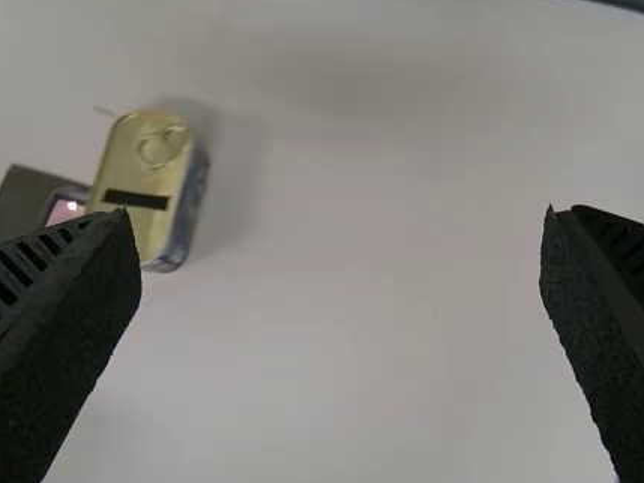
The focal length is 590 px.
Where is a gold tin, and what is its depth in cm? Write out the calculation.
Pixel: (152, 173)
Edge pixels: (96, 176), (198, 202)
Apparent span = sqrt((198 - 96)^2 + (202 - 176)^2) = 105 px
Physical span ≈ 6.6 cm
Distance = focal length * physical span / apparent span = 590 * 6.6 / 105 = 37.1 cm
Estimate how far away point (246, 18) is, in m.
0.463
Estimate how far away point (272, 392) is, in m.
0.379
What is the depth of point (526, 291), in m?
0.398
